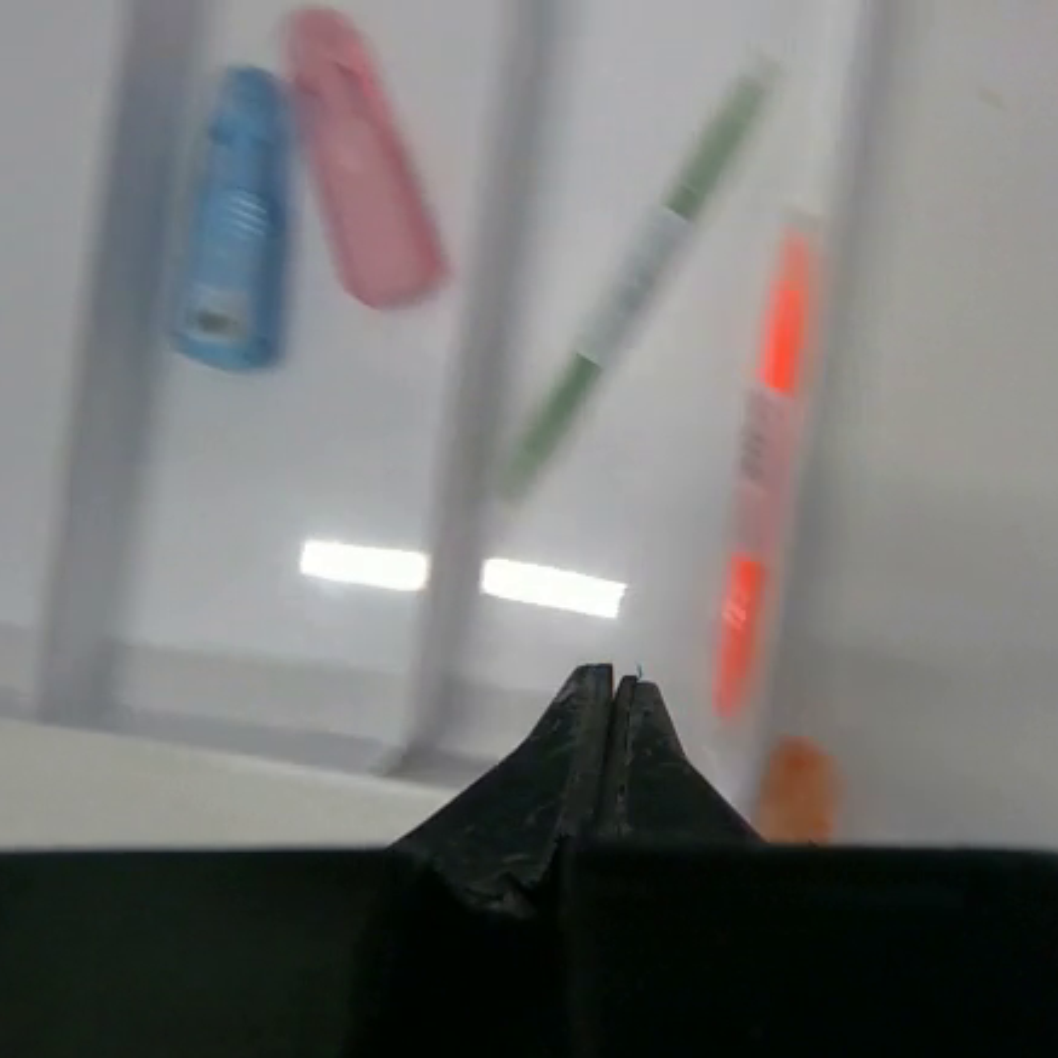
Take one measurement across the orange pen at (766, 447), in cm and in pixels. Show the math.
Real span ≈ 14.1 cm
Edge pixels: (731, 712), (797, 227)
Span in pixels = √((797 − 731)² + (712 − 227)²) = 489 px
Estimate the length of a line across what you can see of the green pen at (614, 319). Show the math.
Real span ≈ 14.7 cm
Edge pixels: (510, 498), (766, 61)
Span in pixels = √((766 − 510)² + (498 − 61)²) = 506 px
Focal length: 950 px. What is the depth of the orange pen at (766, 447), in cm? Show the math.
Distance from the camera = focal length × real span / span in pixels = 950 × 14.1 / 489 = 27.4 cm
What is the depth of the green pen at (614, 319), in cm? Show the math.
Distance from the camera = focal length × real span / span in pixels = 950 × 14.7 / 506 = 27.6 cm
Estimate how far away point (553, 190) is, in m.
0.28
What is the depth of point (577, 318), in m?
0.28
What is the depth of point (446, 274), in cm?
27.4
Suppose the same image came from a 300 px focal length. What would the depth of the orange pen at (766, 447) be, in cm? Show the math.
Distance from the camera = focal length × real span / span in pixels = 300 × 14.1 / 489 = 8.7 cm
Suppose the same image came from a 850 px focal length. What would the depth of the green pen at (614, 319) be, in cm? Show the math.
Distance from the camera = focal length × real span / span in pixels = 850 × 14.7 / 506 = 24.7 cm
